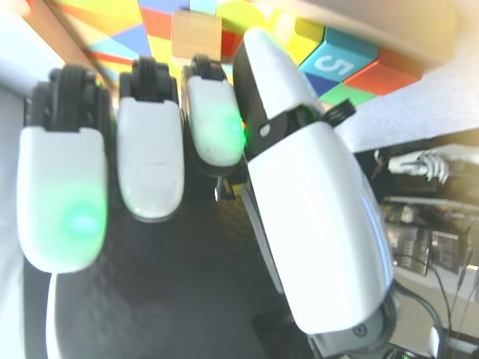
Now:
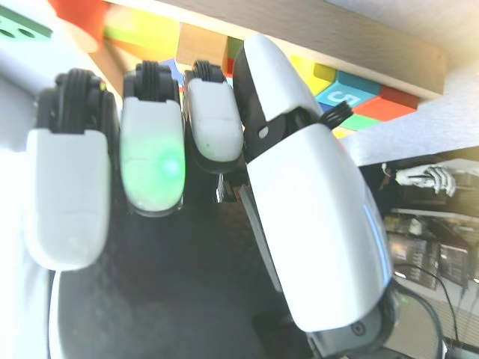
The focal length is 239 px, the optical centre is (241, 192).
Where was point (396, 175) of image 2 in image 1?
[388, 162]
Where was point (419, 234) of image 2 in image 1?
[410, 222]
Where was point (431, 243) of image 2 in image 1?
[422, 230]
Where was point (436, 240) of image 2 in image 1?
[427, 227]
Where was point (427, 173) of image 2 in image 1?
[421, 159]
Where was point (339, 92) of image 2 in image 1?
[328, 57]
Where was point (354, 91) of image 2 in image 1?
[346, 55]
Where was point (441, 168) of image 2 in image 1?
[435, 154]
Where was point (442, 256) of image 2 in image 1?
[433, 243]
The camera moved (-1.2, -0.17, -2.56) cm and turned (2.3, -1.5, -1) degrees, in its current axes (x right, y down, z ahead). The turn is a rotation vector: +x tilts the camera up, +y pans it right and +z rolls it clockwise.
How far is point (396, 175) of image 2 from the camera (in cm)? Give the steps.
Match in image 1: (388, 162)
Lens distortion: small
Corrected for the turn = (388, 162) rotated by (-2.3, 1.5, 1) degrees = (397, 174)
Disparity in x = 397 - 396 = 1 px, too small to triangulate
Estimated depth ≈ 101.8 cm
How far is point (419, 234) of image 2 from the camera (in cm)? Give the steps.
Match in image 1: (410, 222)
Lens distortion: too large to triangulate
Estimated depth ≈ 168.9 cm
